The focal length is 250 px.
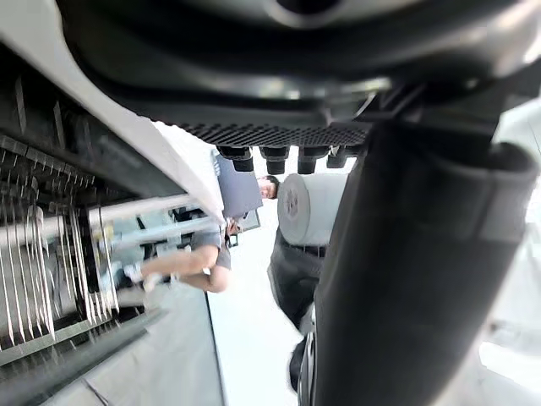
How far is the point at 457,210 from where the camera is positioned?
0.154ft

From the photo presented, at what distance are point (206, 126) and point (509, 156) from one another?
64mm

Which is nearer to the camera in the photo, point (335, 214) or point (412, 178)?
point (412, 178)

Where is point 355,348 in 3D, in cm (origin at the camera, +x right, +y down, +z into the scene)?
(1.8, 3.2, 6.1)

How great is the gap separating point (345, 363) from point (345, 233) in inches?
1.29

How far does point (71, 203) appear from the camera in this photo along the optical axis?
0.520 metres

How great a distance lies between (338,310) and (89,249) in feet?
2.037

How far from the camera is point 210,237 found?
1305 mm

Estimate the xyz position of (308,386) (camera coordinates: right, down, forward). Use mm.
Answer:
(10, 63, 94)

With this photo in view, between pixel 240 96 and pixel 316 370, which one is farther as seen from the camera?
pixel 316 370

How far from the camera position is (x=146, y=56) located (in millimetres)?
43

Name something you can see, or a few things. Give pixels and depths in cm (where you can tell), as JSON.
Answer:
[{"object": "rack", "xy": [51, 255]}, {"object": "cup", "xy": [317, 207], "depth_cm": 19.7}]

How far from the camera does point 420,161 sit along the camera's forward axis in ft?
0.158

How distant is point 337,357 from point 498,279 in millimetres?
40

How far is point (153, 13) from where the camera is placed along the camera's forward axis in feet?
0.119

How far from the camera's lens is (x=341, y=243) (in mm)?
63

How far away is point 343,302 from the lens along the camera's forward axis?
0.203 ft
